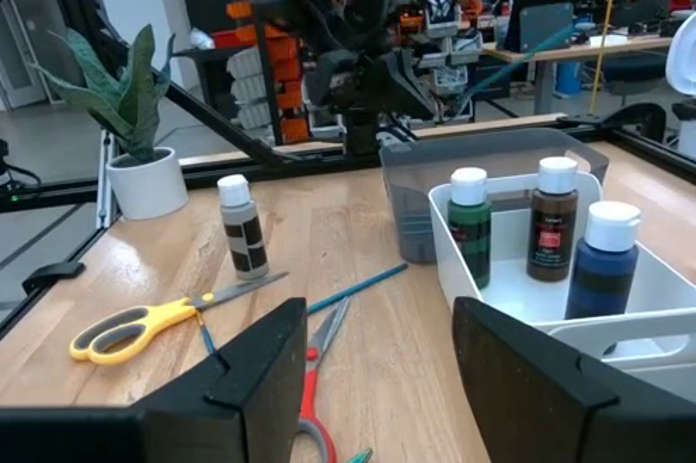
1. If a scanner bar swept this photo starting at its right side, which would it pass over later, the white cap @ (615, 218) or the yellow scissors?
the yellow scissors
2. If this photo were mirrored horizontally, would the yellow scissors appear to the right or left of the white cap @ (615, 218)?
right
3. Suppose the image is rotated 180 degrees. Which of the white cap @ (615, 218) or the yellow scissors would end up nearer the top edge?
the yellow scissors
